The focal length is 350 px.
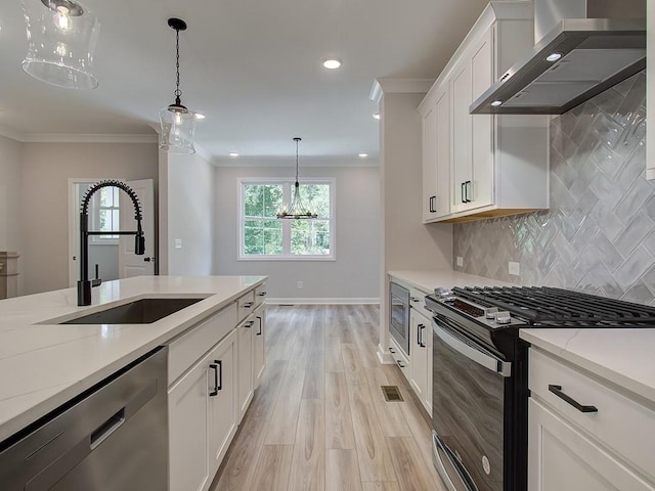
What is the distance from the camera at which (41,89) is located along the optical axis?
143 inches

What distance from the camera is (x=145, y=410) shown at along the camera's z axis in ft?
3.10

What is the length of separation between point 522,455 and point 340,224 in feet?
18.9

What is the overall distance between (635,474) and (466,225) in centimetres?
248

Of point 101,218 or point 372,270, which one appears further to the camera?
point 372,270

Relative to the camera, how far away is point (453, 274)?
2.94 metres

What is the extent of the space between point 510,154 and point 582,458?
155cm

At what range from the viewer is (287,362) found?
11.3 feet

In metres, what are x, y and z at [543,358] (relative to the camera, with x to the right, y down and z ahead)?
(0.61, 0.32, 1.01)

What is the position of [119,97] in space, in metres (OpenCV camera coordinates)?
(-2.22, -1.57, 3.78)

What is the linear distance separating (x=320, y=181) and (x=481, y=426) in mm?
5875

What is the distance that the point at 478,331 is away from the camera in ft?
4.01

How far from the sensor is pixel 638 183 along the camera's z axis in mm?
1400

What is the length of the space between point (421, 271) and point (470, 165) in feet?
3.97

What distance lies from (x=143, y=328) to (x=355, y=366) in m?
2.53

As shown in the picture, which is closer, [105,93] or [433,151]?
[433,151]

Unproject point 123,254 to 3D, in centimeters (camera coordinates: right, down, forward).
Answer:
(-287, 12, 498)

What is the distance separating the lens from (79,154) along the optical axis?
517 centimetres

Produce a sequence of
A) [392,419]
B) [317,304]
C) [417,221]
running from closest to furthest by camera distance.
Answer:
[392,419] → [417,221] → [317,304]

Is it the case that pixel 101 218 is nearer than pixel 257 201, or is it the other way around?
pixel 101 218

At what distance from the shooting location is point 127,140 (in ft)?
16.9

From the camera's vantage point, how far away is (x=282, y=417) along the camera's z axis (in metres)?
2.36

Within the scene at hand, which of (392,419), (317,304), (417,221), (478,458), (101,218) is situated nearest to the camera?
(478,458)
